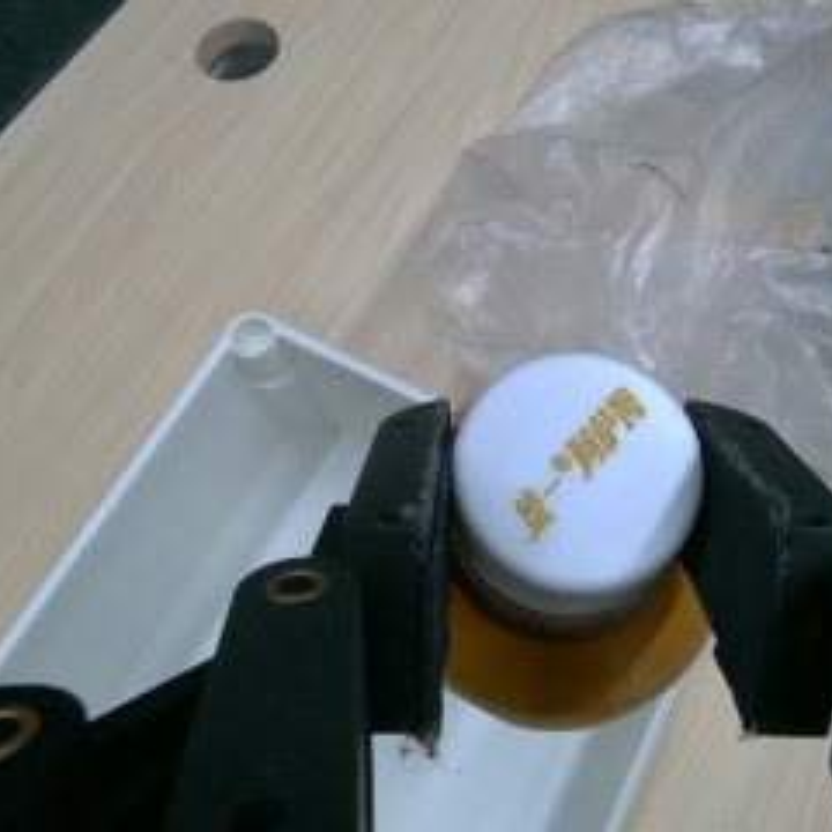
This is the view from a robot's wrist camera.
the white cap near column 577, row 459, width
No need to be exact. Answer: 3 cm
